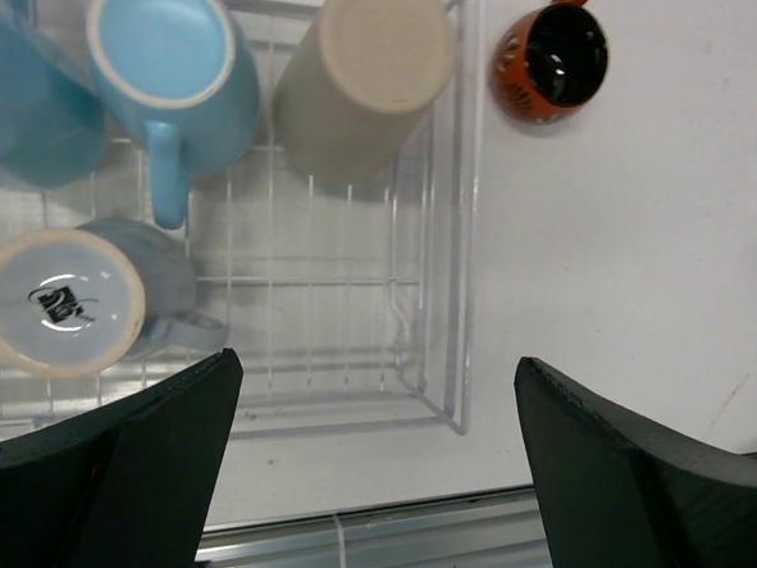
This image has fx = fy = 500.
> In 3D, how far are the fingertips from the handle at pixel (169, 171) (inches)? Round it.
About 6in.
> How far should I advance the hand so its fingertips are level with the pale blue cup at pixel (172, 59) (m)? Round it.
About 0.13m.
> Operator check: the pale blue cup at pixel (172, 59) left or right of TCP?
Left.
